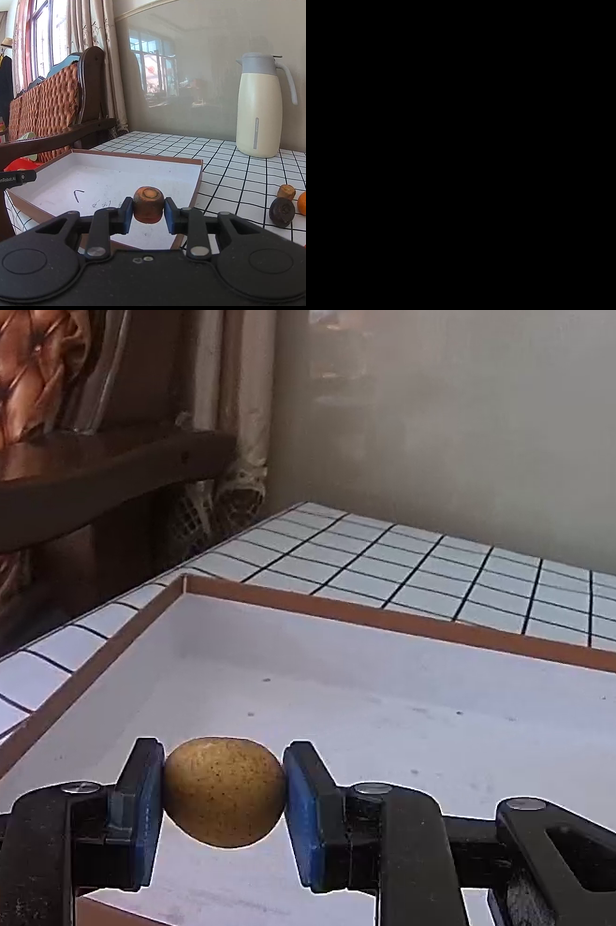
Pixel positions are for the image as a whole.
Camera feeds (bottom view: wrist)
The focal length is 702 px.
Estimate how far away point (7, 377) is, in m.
0.580
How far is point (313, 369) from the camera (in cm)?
68.1
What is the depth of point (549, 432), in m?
0.587
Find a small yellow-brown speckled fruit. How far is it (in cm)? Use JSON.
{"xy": [224, 791], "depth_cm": 13.3}
